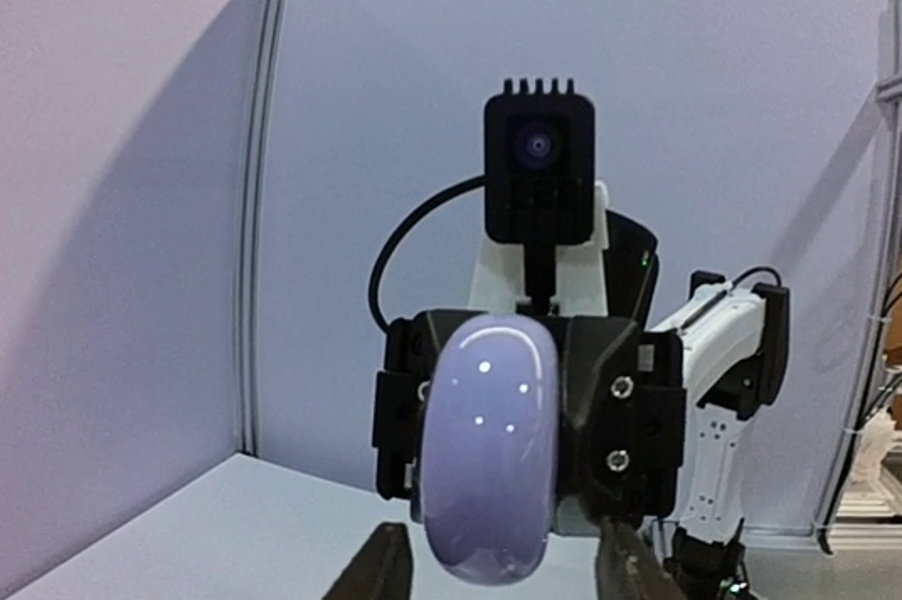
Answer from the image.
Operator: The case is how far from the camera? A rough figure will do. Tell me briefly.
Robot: Somewhere near 8 centimetres.
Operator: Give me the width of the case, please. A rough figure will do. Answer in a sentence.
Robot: That'd be about 2 centimetres.
